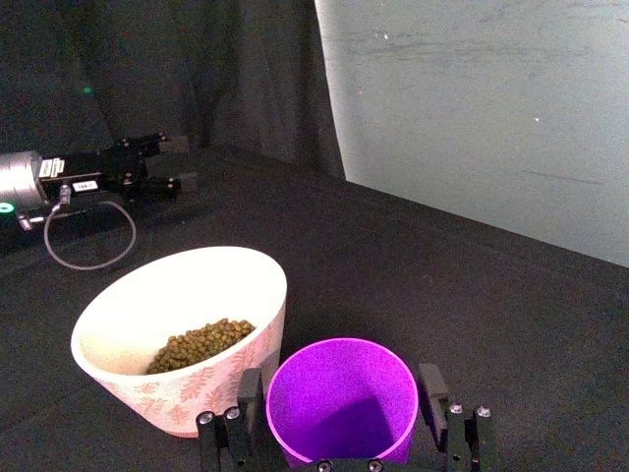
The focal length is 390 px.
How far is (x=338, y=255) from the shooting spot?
41.5 cm

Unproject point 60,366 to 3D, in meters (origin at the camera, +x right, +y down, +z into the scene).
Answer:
(-0.211, 0.108, 0.319)

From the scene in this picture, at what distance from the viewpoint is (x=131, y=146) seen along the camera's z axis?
1.421 feet

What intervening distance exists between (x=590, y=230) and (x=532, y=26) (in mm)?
330

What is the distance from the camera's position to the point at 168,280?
0.980 ft

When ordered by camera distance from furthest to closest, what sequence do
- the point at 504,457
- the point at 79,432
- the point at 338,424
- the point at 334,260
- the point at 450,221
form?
the point at 450,221, the point at 334,260, the point at 79,432, the point at 504,457, the point at 338,424

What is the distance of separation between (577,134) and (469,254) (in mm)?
356

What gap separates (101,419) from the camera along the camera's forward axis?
267 mm

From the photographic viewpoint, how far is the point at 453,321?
308 mm

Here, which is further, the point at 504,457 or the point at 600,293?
the point at 600,293

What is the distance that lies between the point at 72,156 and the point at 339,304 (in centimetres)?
32.0

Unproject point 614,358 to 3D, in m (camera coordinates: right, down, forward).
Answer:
(0.202, 0.082, 0.257)

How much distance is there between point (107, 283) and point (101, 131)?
1.609 ft

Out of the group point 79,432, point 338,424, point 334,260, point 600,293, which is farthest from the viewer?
point 334,260

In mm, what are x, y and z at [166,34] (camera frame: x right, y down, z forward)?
(-299, -410, 779)

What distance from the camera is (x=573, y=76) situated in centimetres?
55.1

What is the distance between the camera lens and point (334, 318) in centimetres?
33.1

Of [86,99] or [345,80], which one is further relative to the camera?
[345,80]

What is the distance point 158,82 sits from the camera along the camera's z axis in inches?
31.79

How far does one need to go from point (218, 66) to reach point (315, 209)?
1.730ft

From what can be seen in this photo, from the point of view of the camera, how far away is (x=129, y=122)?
807 mm

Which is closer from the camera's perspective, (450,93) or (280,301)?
(280,301)
